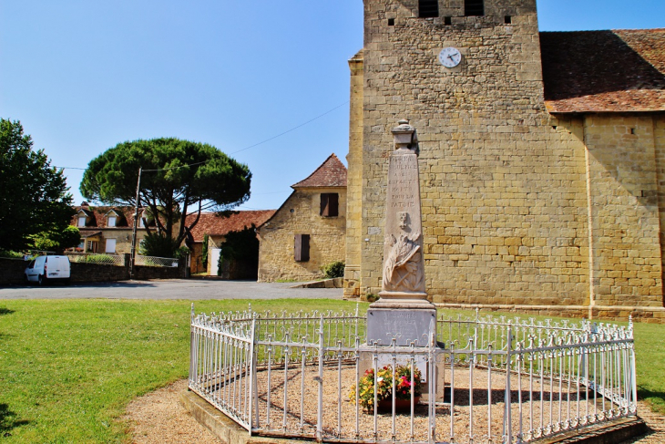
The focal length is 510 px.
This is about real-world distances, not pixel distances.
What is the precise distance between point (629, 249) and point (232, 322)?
12.2 metres

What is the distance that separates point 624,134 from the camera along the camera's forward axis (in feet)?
46.2

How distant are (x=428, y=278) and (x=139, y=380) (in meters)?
9.77

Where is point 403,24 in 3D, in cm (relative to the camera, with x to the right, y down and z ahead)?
(213, -596, 1547)

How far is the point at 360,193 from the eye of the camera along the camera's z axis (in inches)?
627

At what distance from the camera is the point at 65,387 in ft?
18.5

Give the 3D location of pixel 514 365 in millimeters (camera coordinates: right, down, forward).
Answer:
(2628, 2068, 7414)

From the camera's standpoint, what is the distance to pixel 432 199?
1467cm

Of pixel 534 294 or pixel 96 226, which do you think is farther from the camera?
pixel 96 226

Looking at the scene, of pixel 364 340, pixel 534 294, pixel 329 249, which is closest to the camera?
pixel 364 340

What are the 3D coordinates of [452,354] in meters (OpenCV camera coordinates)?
(0.90, 0.99, 3.86)

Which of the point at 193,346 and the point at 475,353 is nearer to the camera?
the point at 475,353

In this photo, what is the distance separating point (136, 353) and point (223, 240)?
31012 millimetres

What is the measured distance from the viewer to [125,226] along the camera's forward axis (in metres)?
41.0

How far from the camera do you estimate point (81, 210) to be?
42.0m

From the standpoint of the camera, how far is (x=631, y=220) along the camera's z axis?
1383 centimetres

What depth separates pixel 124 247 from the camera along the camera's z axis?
40.4m

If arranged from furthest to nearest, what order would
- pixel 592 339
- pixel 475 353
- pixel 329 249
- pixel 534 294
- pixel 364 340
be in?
pixel 329 249 > pixel 534 294 > pixel 364 340 > pixel 592 339 > pixel 475 353

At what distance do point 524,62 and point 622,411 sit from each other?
1226 cm

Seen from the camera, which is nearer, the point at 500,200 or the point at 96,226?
the point at 500,200

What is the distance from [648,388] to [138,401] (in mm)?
5812

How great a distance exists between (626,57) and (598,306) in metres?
7.98

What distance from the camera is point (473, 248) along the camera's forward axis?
14469 millimetres
